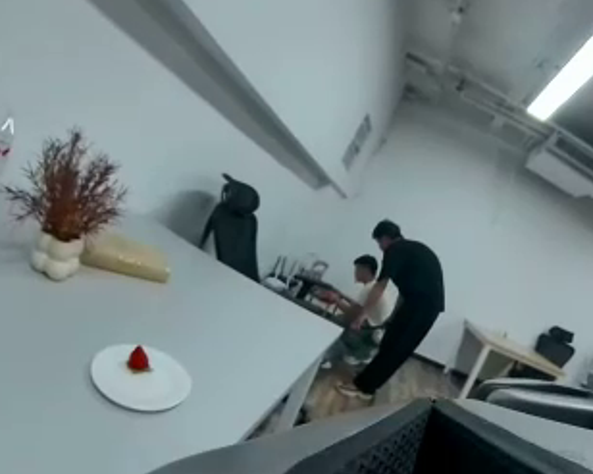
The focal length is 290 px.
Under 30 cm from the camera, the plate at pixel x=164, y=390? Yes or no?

no

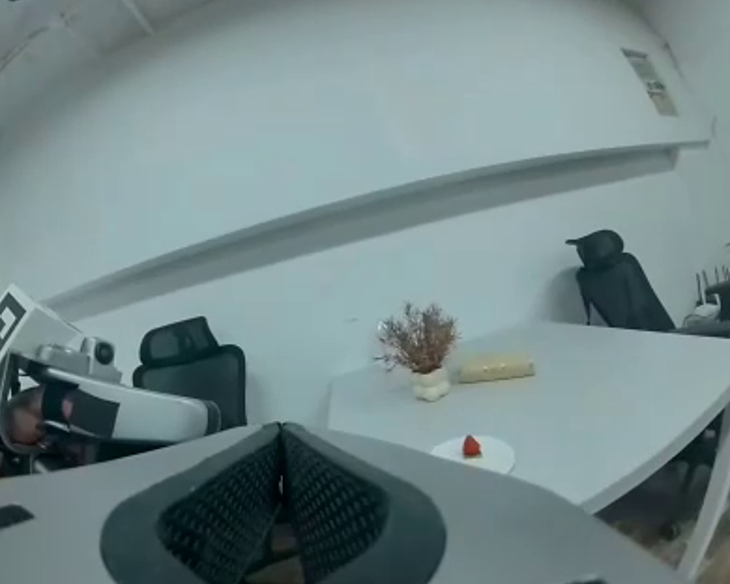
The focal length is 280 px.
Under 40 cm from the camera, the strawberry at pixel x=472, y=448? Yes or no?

no

